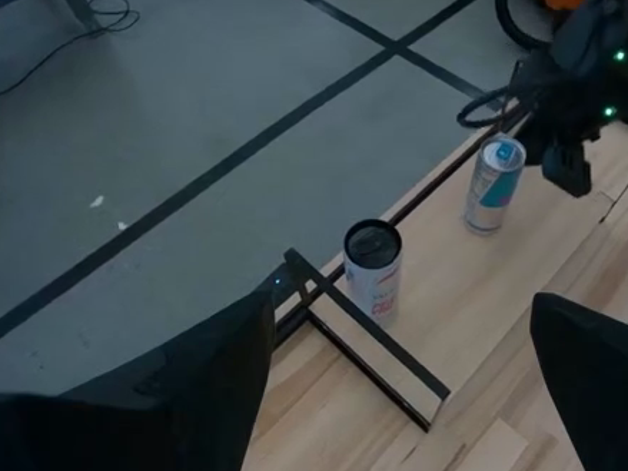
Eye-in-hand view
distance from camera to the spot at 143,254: 1.73 m
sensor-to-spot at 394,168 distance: 1.80 m
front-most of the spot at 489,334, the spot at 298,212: The spot at 489,334
